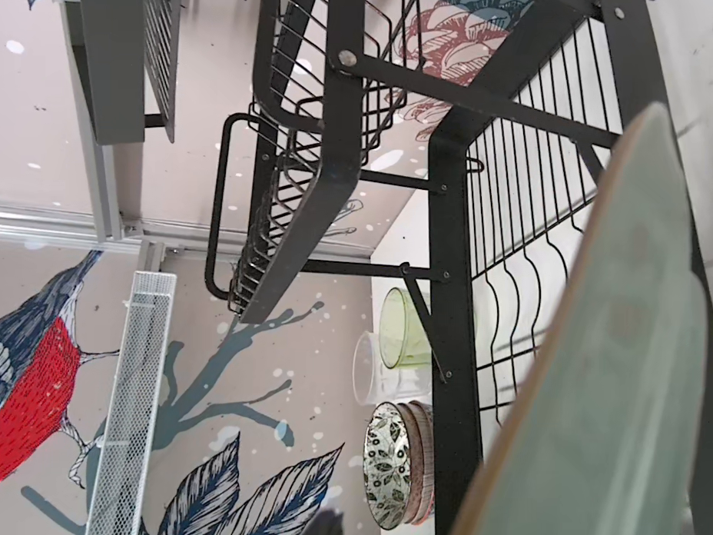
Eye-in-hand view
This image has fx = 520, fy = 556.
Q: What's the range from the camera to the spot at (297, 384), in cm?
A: It's roughly 93.9 centimeters from the lens.
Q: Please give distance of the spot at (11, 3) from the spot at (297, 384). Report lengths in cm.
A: It's about 59.8 centimeters.
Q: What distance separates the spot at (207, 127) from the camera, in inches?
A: Looks like 29.9 inches.
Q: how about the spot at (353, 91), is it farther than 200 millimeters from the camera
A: yes
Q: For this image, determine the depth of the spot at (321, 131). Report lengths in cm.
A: 22.9 centimeters, roughly.
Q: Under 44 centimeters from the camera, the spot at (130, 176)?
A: no
